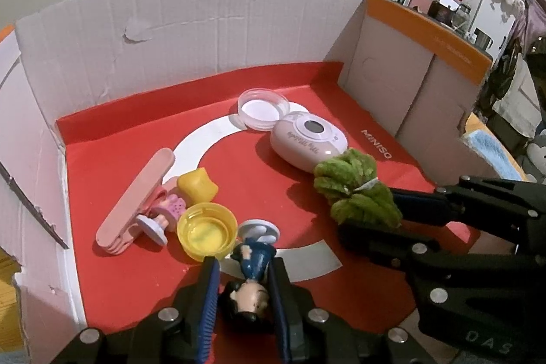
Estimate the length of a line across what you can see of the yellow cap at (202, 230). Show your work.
Actual size ≈ 3.1 cm
Edges: (176, 234), (237, 227)
Apparent size = √((237 - 176)² + (234 - 227)²) = 61 px
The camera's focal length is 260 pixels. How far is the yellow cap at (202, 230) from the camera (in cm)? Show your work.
Distance = focal length · actual size / apparent size = 260 · 3.1 / 61 = 13.2 cm
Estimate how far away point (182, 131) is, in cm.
18.6
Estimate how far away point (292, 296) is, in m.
0.089
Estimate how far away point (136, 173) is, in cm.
16.1
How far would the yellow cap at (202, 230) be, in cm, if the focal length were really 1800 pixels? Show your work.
Distance = focal length · actual size / apparent size = 1800 · 3.1 / 61 = 91.5 cm
